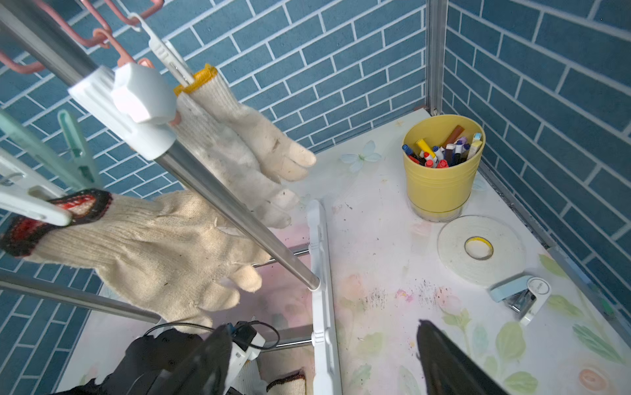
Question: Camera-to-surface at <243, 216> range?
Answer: Around 23.2 cm.

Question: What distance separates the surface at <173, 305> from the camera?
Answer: Around 23.6 cm.

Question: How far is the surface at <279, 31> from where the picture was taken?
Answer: Around 48.7 cm.

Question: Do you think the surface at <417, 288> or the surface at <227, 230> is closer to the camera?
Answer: The surface at <227, 230>.

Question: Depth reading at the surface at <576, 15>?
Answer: Around 26.4 cm.

